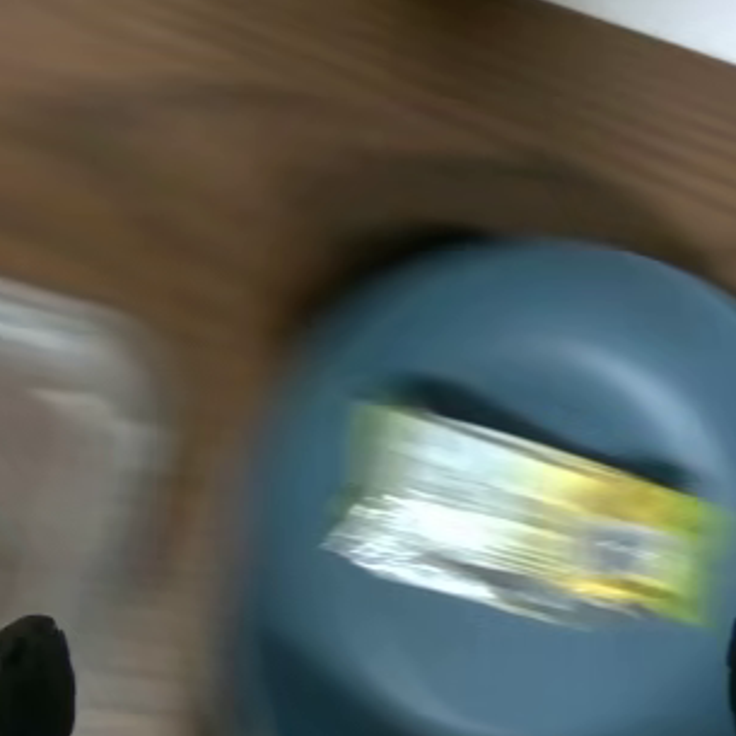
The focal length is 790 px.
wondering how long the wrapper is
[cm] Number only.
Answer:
13.4
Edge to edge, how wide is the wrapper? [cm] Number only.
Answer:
6.1
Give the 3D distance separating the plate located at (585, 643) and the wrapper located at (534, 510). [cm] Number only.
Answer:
6.0
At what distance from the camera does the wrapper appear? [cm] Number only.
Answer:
25.4
